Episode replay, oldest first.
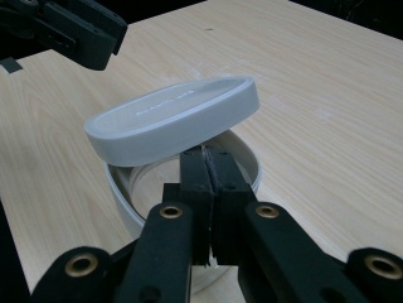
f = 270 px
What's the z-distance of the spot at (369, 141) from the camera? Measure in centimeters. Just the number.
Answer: 30.5
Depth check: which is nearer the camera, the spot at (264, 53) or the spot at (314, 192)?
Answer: spot at (314, 192)
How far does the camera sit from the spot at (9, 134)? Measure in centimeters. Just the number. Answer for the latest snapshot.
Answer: 29.3
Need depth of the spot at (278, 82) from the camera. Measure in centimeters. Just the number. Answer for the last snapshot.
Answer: 37.4
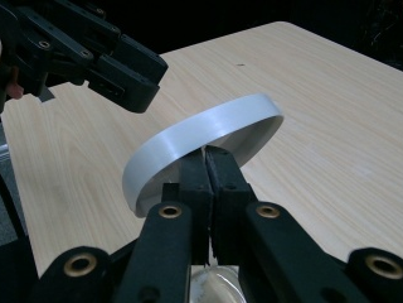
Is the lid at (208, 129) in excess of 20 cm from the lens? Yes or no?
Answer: no
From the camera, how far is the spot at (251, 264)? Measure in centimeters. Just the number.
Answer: 7.4
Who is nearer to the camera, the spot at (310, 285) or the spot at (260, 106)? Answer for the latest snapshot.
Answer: spot at (310, 285)
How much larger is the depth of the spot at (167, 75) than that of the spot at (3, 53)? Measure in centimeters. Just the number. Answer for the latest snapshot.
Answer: 30.6
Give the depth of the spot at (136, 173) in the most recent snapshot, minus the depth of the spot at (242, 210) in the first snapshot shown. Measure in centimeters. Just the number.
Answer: 3.3
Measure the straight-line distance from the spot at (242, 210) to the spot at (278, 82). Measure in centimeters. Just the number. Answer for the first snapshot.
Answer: 33.1
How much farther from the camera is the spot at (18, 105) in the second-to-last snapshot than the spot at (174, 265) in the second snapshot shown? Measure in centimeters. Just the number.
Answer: 27.2
